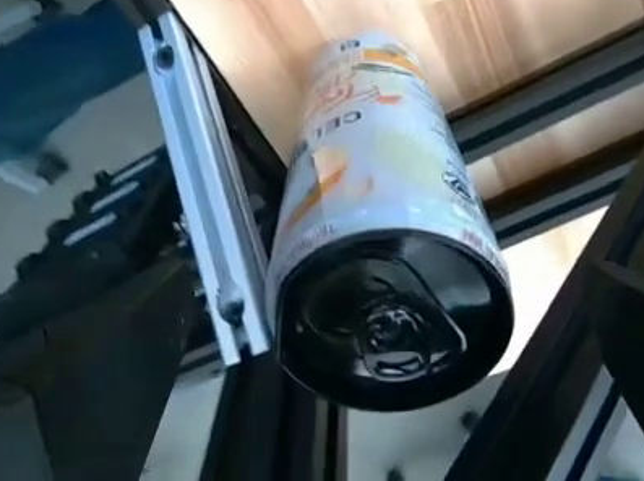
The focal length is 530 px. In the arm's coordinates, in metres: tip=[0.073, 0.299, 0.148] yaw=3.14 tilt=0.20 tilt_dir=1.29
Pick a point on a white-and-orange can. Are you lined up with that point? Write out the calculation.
White-and-orange can: pixel (373, 206)
Spot straight below the gripper: (400, 275)
Error right in the picture ≈ -0.006 m
Error up in the picture ≈ 0.012 m
Picture right, in the arm's axes = (cos(yaw), sin(yaw)) = (cos(3.14), sin(3.14)) = (-1.000, 0.002)
Picture up, in the arm's axes = (-sin(yaw), cos(yaw)) = (-0.002, -1.000)
Move = error right × picture right + error up × picture up = -0.006 × (-1.000, 0.002) + 0.012 × (-0.002, -1.000) = (0.006, -0.012) m
Goal = tip + move = (0.073, 0.299) + (0.006, -0.012) = (0.079, 0.287) m
Length of the move = √(0.006² + (-0.012)²) = 0.013 m
Lined up (within 0.02 m)? 0.013 < 0.02, so yes
